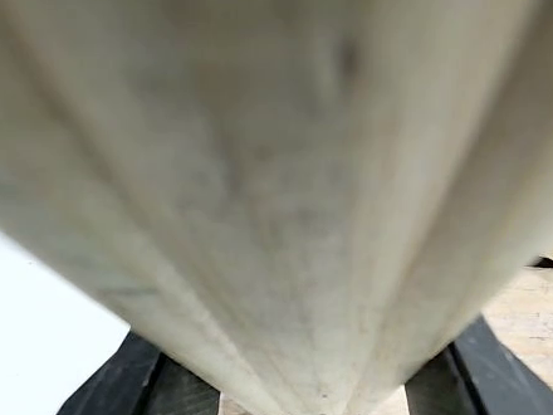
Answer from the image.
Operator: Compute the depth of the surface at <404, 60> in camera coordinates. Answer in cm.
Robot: About 3.0 cm
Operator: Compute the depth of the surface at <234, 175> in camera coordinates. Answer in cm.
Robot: About 3.7 cm
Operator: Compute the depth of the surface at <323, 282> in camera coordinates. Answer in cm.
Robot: About 4.7 cm
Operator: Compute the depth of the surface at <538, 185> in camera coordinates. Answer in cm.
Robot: About 3.7 cm
